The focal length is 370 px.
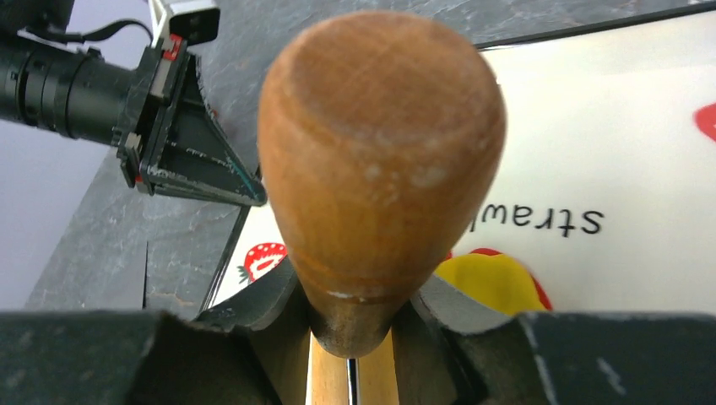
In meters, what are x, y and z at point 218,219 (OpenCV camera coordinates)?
(-0.122, 0.014, 0.321)

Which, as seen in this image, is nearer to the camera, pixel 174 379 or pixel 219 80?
pixel 174 379

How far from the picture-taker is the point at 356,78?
4.9 cm

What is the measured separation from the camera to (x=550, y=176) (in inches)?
7.08

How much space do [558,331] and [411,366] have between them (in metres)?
0.066

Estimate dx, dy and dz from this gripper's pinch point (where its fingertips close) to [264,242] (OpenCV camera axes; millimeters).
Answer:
(-67, 11, 121)

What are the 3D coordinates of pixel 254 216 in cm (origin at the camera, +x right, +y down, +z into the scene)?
(-8.0, 0.9, 28.6)

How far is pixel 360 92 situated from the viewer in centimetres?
4.8

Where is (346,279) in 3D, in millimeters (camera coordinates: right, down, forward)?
(-2, 13, 62)

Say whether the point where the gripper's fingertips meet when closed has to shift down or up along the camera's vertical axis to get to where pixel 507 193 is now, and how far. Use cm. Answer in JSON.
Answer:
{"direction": "up", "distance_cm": 2.3}

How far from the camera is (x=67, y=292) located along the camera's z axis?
0.426 metres

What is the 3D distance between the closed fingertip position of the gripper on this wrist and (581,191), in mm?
111

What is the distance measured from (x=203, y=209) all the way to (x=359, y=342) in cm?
27.6

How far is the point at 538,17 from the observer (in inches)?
8.90

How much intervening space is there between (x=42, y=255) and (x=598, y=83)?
0.659m

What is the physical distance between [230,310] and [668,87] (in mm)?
207

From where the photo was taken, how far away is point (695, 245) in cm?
14.1

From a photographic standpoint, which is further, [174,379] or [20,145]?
[20,145]

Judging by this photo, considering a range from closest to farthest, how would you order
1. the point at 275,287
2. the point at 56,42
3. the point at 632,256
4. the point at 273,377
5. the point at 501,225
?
the point at 273,377 → the point at 275,287 → the point at 632,256 → the point at 501,225 → the point at 56,42

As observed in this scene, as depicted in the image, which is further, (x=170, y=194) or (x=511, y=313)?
(x=170, y=194)

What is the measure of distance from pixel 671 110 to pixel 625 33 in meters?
0.047

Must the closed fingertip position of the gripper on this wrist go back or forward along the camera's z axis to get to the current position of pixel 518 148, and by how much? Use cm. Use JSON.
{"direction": "forward", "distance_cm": 4.5}

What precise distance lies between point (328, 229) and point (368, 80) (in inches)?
0.83

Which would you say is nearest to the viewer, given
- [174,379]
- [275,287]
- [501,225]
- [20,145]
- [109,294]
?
[174,379]

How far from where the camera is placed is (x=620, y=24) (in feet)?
0.596

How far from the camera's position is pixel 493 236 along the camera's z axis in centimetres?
18.4

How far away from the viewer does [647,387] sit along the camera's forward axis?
0.099 ft
